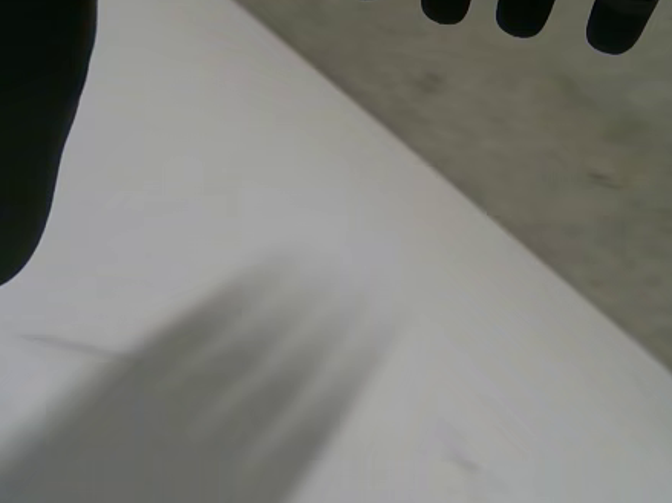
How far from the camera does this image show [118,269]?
0.289 meters

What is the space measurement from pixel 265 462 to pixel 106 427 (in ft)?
0.227

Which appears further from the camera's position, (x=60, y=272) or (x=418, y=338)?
(x=418, y=338)

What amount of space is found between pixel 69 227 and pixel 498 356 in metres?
0.306

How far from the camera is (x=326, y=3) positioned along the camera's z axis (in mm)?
669

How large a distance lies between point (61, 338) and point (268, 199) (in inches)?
7.68

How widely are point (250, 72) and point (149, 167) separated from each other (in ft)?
0.777

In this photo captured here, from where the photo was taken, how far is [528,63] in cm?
61.1

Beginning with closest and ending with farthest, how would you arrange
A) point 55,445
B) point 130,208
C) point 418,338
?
point 55,445 → point 130,208 → point 418,338

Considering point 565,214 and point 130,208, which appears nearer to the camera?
point 130,208

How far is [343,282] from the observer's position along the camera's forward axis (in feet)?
1.299

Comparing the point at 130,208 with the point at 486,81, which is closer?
the point at 130,208

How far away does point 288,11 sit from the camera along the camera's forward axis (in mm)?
688

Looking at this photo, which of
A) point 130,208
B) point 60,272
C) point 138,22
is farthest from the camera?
point 138,22

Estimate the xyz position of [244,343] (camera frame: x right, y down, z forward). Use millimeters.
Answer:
(-46, 46, 303)

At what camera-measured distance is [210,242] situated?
1.127ft

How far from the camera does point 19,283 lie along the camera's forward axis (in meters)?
0.251

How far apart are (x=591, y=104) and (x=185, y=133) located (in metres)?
0.413

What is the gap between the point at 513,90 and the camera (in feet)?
2.052

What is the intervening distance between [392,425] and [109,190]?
198 millimetres

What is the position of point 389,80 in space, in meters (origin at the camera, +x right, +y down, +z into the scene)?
(0.060, -0.192, 0.672)

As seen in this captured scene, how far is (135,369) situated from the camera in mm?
255

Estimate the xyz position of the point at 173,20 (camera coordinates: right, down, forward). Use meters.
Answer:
(-0.148, -0.211, 0.542)
